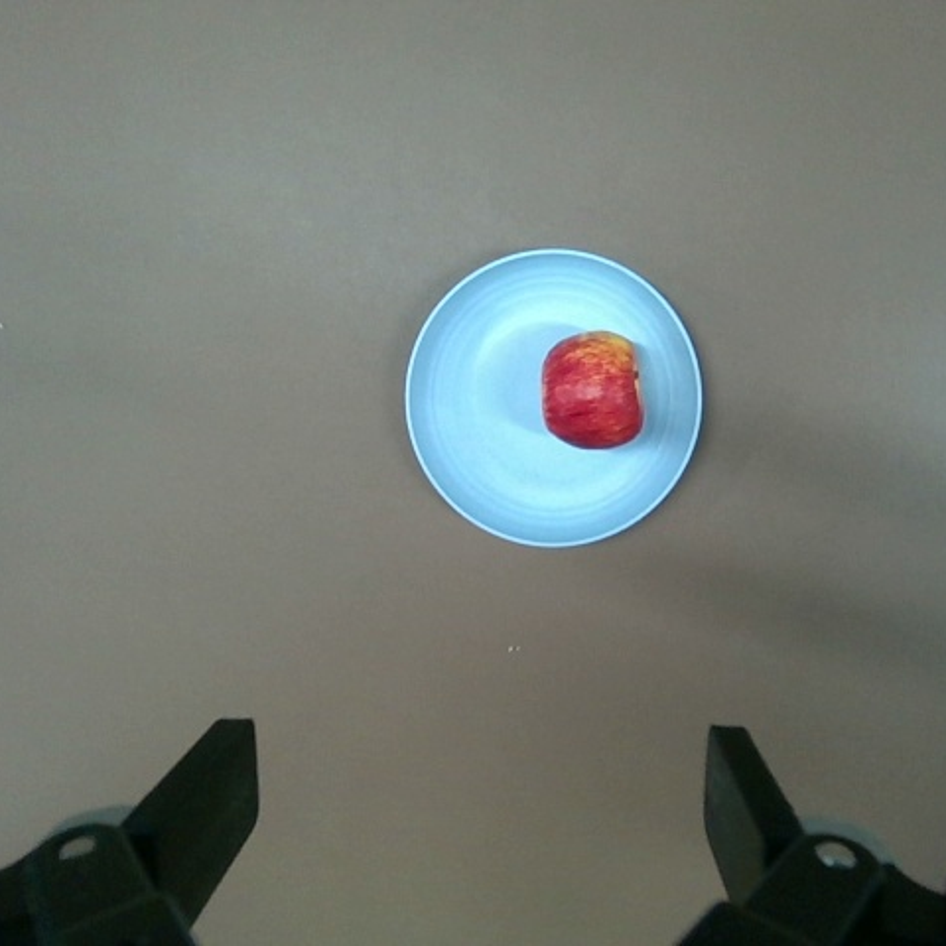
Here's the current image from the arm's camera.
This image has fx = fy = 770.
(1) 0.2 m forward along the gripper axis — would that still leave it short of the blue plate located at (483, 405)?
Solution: Yep.
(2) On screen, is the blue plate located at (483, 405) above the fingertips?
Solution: Yep.
